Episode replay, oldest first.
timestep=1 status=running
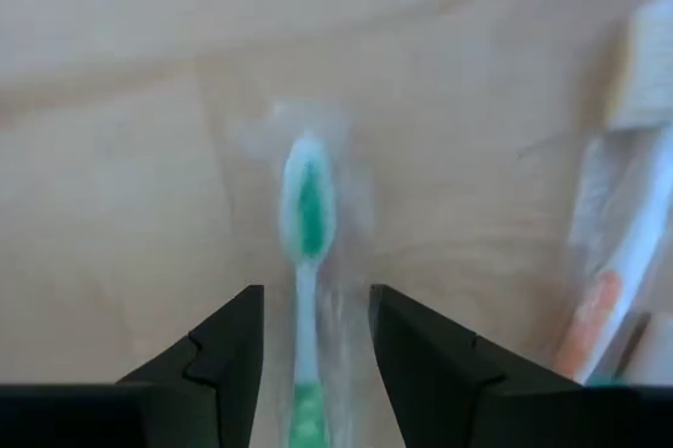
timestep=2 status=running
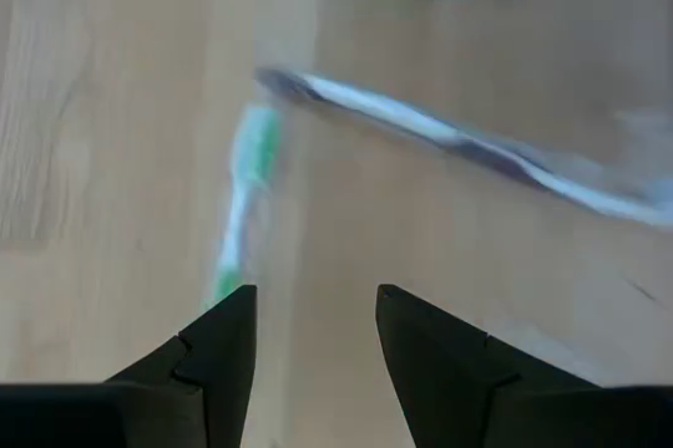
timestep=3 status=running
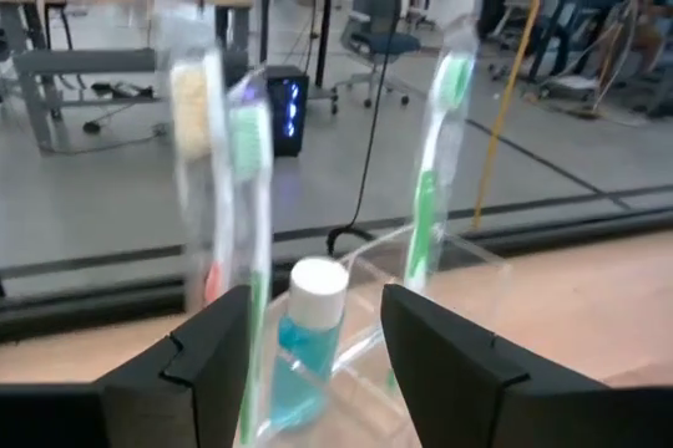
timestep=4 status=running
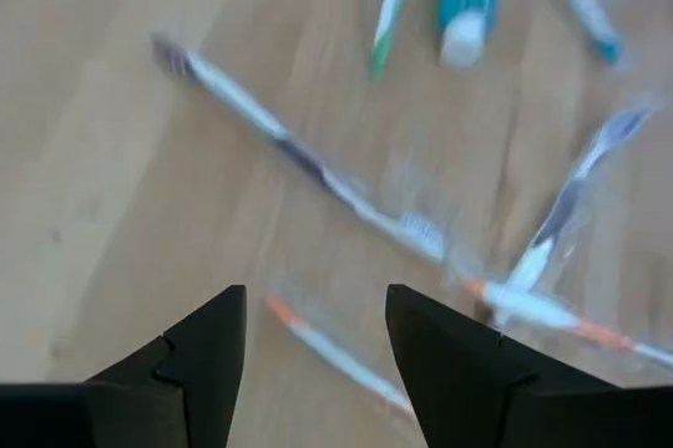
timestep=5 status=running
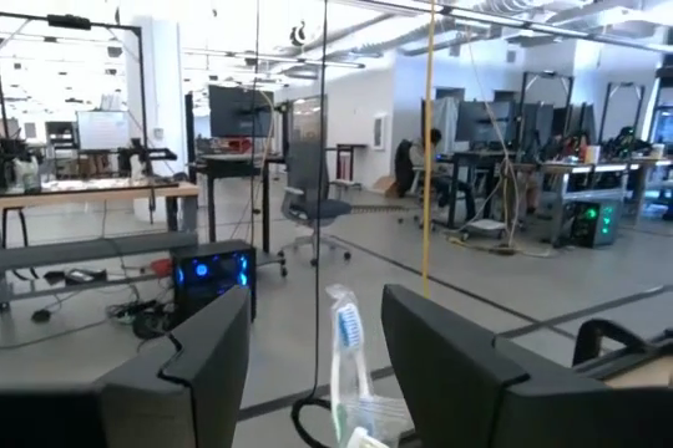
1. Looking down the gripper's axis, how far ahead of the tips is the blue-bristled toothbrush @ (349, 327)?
The blue-bristled toothbrush @ (349, 327): 5.7 inches.
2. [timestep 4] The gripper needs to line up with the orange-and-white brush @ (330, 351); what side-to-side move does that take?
For the orange-and-white brush @ (330, 351): 0.6 inches right.
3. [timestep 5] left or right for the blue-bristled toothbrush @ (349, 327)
I'm going with right.
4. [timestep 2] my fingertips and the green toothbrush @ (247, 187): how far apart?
My estimate: 2.6 inches.
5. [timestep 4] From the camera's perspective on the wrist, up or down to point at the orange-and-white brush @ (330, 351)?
That's a move down.
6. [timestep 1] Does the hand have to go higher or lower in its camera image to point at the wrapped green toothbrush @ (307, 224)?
Shift up, then it points at the wrapped green toothbrush @ (307, 224).
